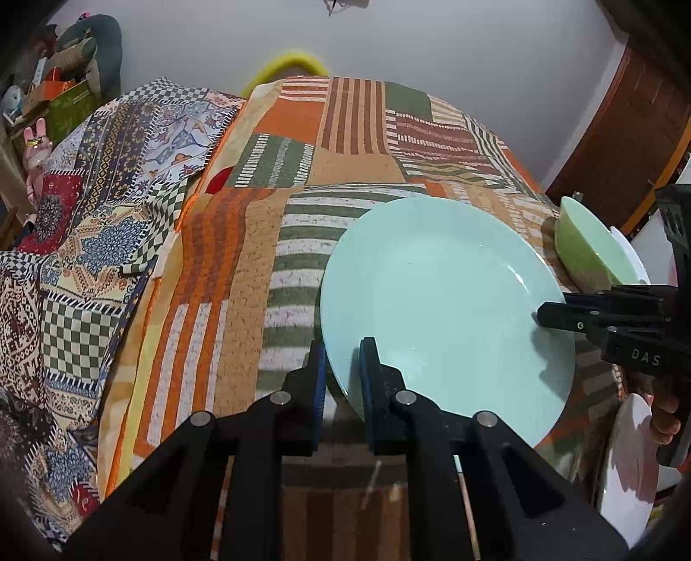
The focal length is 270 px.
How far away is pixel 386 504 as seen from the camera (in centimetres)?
9.4

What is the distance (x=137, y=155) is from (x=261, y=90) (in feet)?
1.02

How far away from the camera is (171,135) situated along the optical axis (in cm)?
40.8

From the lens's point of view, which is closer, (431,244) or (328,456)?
(328,456)

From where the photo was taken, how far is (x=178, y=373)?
146 mm

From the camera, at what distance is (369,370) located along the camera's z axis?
0.09 m

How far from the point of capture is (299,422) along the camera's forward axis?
0.227ft

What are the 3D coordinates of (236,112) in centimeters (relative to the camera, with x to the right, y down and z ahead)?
(-23.5, -35.6, 45.0)

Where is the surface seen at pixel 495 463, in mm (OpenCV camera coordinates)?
(37, 46, 46)

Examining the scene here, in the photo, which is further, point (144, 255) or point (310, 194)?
point (144, 255)

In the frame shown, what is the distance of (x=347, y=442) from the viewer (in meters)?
0.11

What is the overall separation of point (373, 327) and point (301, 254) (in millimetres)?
66

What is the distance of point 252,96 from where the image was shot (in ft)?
1.51

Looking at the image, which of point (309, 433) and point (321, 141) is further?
point (321, 141)

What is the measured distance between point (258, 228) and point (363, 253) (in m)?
0.08

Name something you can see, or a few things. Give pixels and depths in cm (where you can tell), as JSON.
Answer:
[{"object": "brown door", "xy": [626, 143]}, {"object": "pale green plate", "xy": [441, 302], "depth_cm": 15.7}]

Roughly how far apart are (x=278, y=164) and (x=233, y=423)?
12.54 inches

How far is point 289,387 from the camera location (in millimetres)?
84
